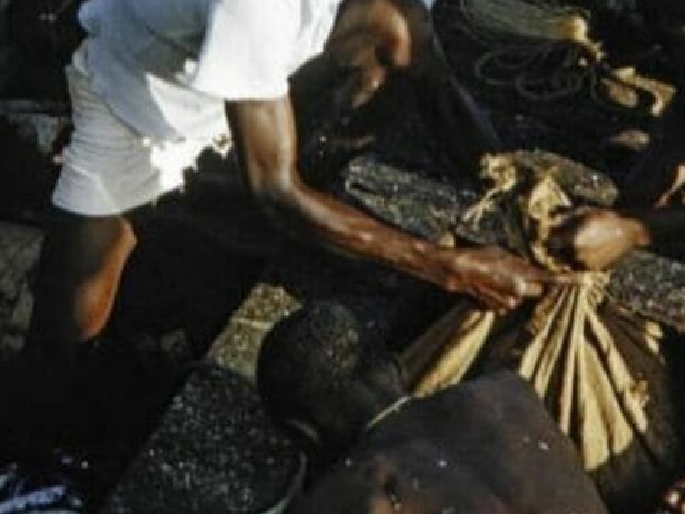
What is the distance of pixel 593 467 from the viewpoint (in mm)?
6729

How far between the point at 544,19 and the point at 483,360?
2197 millimetres

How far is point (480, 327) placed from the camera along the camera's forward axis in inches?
271

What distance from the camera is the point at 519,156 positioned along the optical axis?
7.82 metres

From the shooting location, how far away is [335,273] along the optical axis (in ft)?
24.8

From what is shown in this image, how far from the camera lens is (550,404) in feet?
22.1

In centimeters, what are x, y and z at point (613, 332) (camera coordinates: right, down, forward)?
(81, 23, 690)

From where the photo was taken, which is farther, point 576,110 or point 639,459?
point 576,110

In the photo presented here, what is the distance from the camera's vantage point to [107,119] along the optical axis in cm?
743

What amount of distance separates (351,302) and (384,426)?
1678mm

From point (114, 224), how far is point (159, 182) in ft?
0.70

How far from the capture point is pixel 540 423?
5.92m

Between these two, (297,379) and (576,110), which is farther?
(576,110)

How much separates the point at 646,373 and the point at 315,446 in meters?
1.39

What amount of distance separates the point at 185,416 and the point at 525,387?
55.5 inches

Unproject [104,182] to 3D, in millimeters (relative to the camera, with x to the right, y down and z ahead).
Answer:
(-771, -241, 7488)

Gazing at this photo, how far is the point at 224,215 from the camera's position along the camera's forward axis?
8371 mm

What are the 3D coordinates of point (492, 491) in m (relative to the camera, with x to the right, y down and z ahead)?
(0.36, 0.56, 5.56)

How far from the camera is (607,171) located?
8.08 meters

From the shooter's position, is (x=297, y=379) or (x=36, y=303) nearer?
(x=297, y=379)

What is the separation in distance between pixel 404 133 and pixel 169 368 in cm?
120
